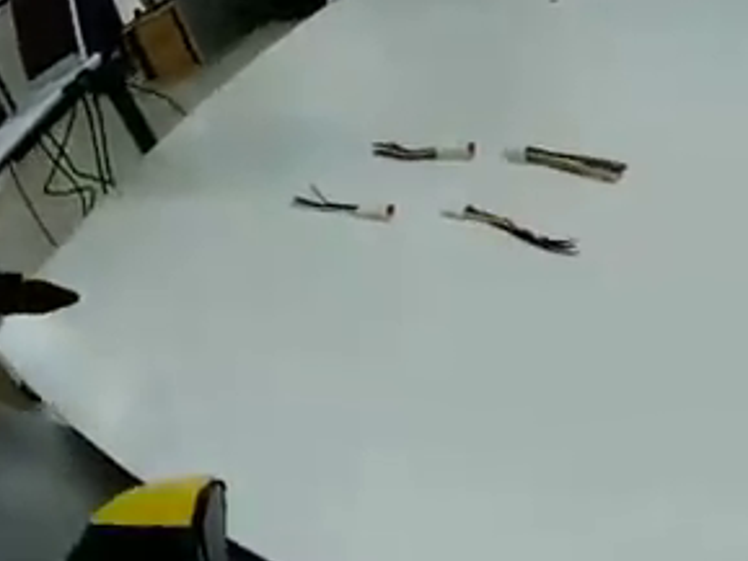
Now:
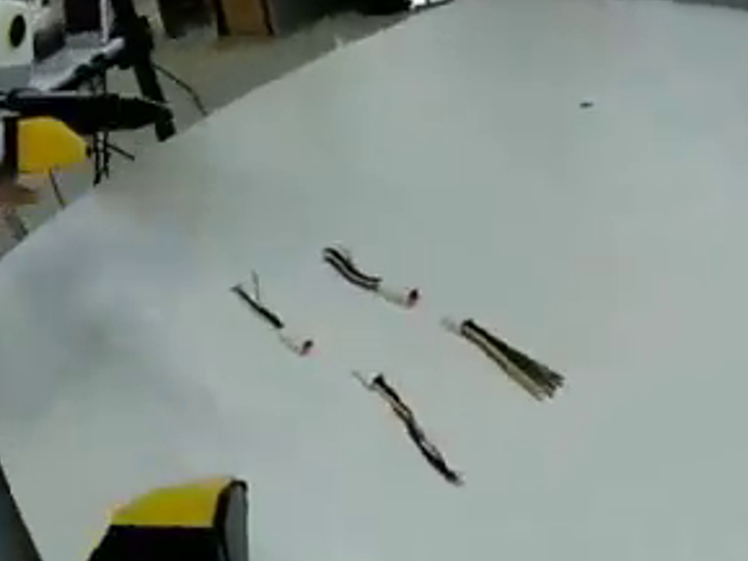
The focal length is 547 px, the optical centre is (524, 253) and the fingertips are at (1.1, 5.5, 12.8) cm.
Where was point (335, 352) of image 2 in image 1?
[417, 206]
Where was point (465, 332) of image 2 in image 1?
[529, 157]
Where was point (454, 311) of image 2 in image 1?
[511, 144]
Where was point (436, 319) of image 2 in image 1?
[498, 156]
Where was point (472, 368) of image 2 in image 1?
[547, 178]
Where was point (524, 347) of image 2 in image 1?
[584, 154]
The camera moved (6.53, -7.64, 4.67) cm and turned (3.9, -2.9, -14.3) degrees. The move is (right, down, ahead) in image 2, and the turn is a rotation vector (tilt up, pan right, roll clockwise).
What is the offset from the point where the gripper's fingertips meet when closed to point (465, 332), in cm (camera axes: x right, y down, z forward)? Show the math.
Match in image 1: (529, 157)
Lens distortion: small
Corrected for the turn = (529, 157) rotated by (-3.9, 2.9, 14.3) degrees = (575, 202)
Disparity in y = 202 - 332 = -130 px
Pixels from centre = 202 - 253 = -51 px
Depth = (focal length * move down - pixels from centre * move ahead) / disparity = (547 * (-7.64) - (-51) * 4.67) / (-130) = (-4179.08 - (-238.17)) / (-130) = -3940.91 / (-130) = 30.3 cm
Right of the camera = (x - centre x) * depth / focal length = (465 - 524) * 30.3 / 547 = -3.3 cm
Down from the camera = (y - centre y) * depth / focal length = (332 - 253) * 30.3 / 547 = 4.4 cm
Offset = (right, down, depth) - fingertips = (-3.3, 4.4, 30.3) - (1.1, 5.5, 12.8) = (-4.4, -1.1, 17.5) cm
Between the fingers? no
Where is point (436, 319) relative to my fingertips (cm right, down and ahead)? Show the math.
Match in image 1: (498, 156)
Lens distortion: small
Corrected for the turn = (498, 156) rotated by (-3.9, 2.9, 14.3) degrees = (545, 194)
Disparity in y = 194 - 319 = -125 px
Pixels from centre = 194 - 253 = -59 px
Depth = (focal length * move down - pixels from centre * move ahead) / disparity = (547 * (-7.64) - (-59) * 4.67) / (-125) = (-4179.08 - (-275.53)) / (-125) = -3903.55 / (-125) = 31.2 cm
Right of the camera = (x - centre x) * depth / focal length = (436 - 524) * 31.2 / 547 = -5.0 cm
Down from the camera = (y - centre y) * depth / focal length = (319 - 253) * 31.2 / 547 = 3.8 cm
Offset = (right, down, depth) - fingertips = (-5.0, 3.8, 31.2) - (1.1, 5.5, 12.8) = (-6.1, -1.7, 18.4) cm
Between the fingers? no
